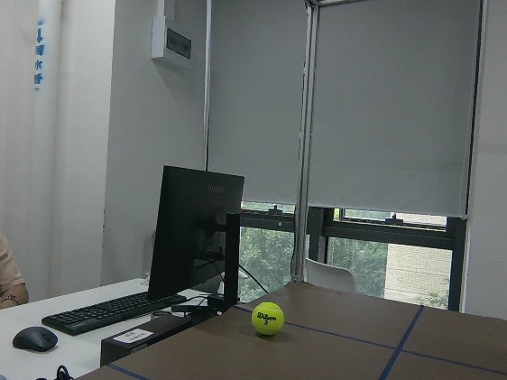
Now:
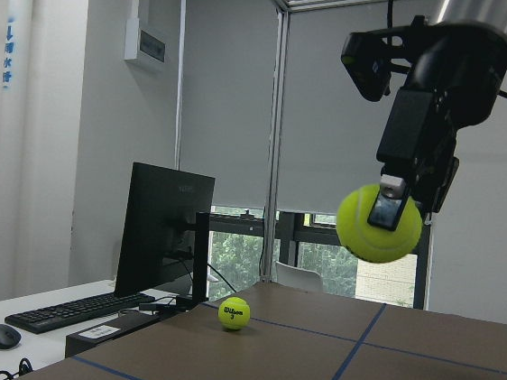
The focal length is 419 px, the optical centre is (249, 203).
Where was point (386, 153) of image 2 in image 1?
moved
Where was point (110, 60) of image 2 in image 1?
[138, 59]
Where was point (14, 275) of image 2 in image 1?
[49, 273]
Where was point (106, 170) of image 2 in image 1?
[136, 168]
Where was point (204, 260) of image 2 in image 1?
[235, 261]
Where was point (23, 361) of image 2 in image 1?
[61, 368]
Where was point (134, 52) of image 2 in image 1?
[161, 50]
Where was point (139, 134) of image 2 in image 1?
[167, 132]
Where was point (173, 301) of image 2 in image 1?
[205, 302]
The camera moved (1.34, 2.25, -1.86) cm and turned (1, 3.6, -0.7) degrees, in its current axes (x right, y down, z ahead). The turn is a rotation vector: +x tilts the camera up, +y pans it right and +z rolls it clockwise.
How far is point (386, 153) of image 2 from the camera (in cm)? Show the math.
In image 1: it moved, so can't triangulate
Estimated depth: about 32.5 cm
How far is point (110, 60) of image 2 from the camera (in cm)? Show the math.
In image 1: (138, 59)
Lens distortion: small
Without the rotation = (138, 59) rotated by (-1, -3.6, 0.7) degrees = (112, 63)
Parallax in y = 63 - 60 = 3 px, too small to triangulate
Estimated depth: about 240.3 cm
